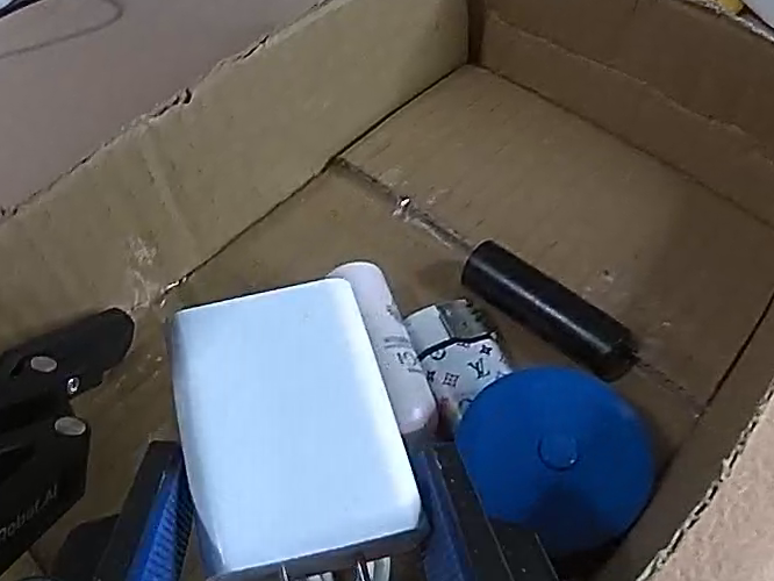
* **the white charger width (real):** 0.034 metres
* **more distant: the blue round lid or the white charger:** the blue round lid
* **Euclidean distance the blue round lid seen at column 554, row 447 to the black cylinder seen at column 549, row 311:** 0.047 metres
